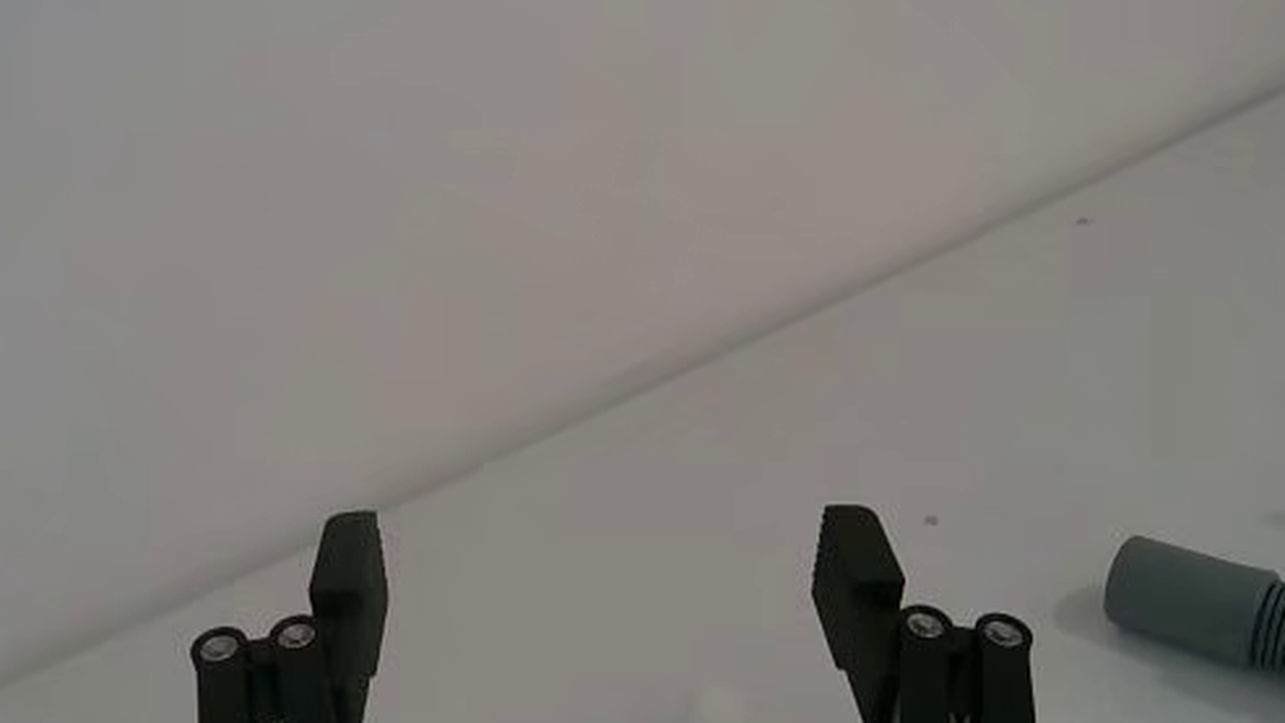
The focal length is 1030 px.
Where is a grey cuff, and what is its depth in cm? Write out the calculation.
Position in the image: (1174, 586)
Edges: (1174, 640), (1198, 555)
Span in pixels = √((1198 - 1174)² + (640 - 555)²) = 88 px
Physical span ≈ 2.5 cm
Depth = focal length · physical span / span in pixels = 1030 · 2.5 / 88 = 29.3 cm
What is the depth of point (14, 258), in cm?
32.8
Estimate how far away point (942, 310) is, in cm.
48.6
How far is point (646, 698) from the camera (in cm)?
30.1
